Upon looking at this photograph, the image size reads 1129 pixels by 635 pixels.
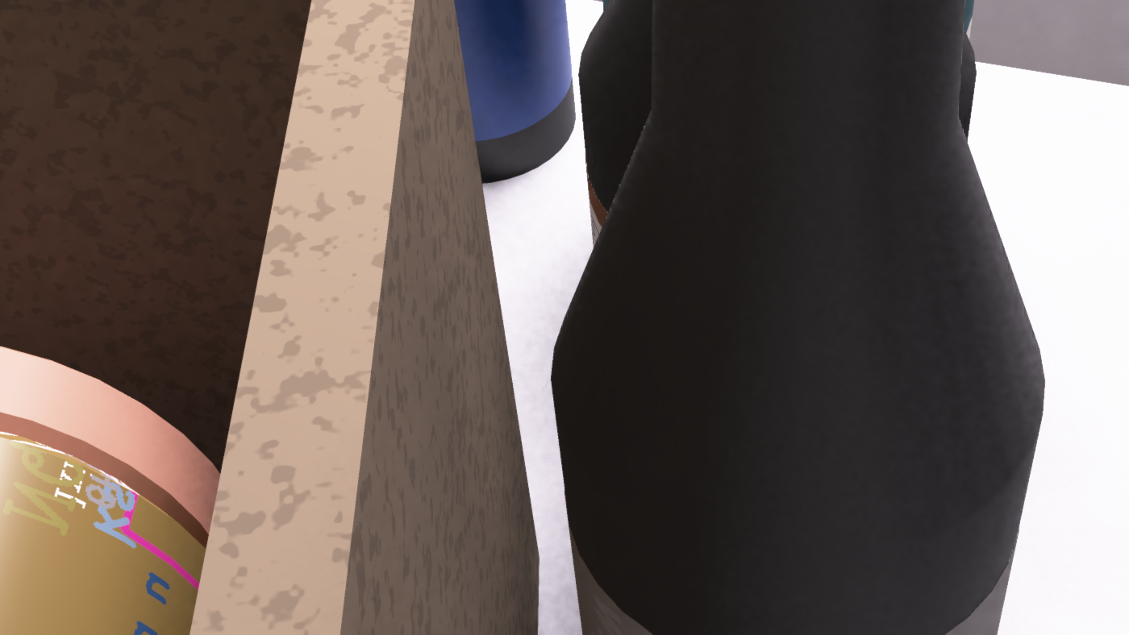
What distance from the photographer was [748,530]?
0.583 ft

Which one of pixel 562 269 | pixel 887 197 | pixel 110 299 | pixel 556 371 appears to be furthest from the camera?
pixel 562 269

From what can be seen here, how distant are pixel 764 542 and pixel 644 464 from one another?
0.62 inches

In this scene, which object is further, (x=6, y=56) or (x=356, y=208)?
(x=6, y=56)

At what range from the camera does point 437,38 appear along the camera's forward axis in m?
0.223

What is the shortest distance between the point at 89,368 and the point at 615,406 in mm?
137

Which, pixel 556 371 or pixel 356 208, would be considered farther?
pixel 556 371

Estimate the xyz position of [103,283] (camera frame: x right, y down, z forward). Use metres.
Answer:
(-0.077, -0.006, 0.271)

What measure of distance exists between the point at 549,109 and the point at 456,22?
184mm

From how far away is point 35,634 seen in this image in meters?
0.191

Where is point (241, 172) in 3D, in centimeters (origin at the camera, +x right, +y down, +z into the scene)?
(-5.0, -2.3, 25.2)

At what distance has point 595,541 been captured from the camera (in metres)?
0.199

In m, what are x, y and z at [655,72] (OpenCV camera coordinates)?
(0.009, -0.025, 0.163)

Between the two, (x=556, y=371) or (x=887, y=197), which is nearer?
(x=887, y=197)

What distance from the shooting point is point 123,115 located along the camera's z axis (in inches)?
9.62

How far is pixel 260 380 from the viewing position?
161 mm

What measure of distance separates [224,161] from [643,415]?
10.1cm

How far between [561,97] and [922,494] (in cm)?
27.1

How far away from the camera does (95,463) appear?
218 millimetres

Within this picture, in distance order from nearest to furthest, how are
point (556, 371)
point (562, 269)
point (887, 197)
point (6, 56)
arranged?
1. point (887, 197)
2. point (556, 371)
3. point (6, 56)
4. point (562, 269)

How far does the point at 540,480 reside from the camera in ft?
1.195

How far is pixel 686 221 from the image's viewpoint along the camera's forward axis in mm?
166

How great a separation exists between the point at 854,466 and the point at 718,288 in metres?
0.025
